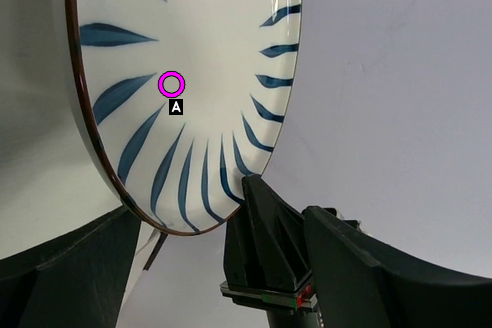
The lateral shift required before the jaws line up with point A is 2 cm to the left.
